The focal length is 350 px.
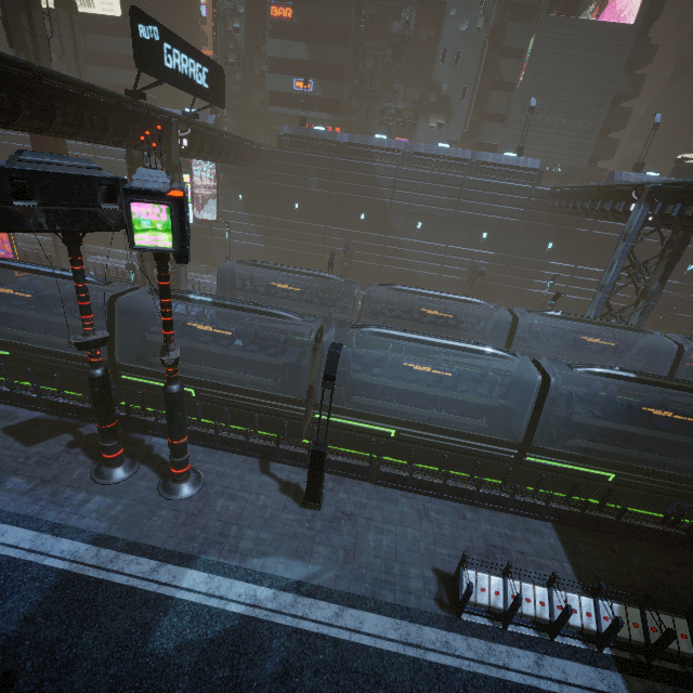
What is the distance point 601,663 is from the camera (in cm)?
867

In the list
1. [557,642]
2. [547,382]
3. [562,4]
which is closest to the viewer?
[557,642]

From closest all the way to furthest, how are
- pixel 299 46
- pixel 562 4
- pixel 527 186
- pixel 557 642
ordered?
pixel 557 642 → pixel 527 186 → pixel 299 46 → pixel 562 4

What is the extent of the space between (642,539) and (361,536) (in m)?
10.0

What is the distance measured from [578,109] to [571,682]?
4741 cm

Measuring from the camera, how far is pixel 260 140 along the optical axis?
143 feet

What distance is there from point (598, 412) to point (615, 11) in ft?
379

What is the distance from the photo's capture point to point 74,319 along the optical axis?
14.0m

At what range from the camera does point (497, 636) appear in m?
8.91

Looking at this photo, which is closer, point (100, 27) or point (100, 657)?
point (100, 657)

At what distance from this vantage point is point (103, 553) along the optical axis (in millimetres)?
9430

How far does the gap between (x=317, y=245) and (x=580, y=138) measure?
3088cm

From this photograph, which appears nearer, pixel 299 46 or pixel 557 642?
pixel 557 642

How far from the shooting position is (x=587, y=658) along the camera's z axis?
28.6 ft

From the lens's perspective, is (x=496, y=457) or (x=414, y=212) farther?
(x=414, y=212)

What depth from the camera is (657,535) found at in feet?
39.4

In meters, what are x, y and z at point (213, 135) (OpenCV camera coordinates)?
(-9.22, -14.63, 24.08)

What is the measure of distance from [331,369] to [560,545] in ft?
32.4

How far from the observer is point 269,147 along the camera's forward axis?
32.5 m

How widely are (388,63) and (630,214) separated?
1341 inches

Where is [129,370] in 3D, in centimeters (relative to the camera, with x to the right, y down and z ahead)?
(-897, 101, 1432)

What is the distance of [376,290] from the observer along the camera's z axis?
3650 centimetres

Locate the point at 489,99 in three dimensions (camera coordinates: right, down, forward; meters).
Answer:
(16.39, -28.27, 39.59)
